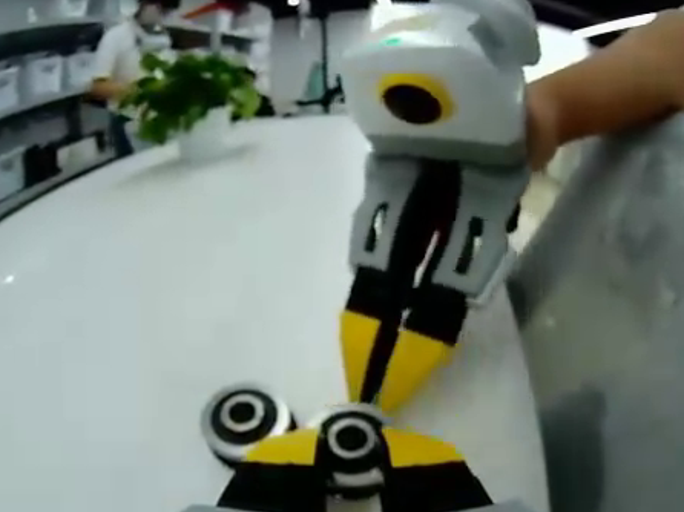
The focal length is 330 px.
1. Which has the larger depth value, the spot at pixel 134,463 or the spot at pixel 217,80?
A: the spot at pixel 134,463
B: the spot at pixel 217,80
B
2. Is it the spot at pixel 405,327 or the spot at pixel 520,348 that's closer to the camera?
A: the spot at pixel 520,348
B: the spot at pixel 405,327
B
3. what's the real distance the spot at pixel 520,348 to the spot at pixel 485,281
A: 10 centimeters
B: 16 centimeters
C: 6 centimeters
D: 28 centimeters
A
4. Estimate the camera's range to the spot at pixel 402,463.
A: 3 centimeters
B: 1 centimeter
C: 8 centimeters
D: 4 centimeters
C
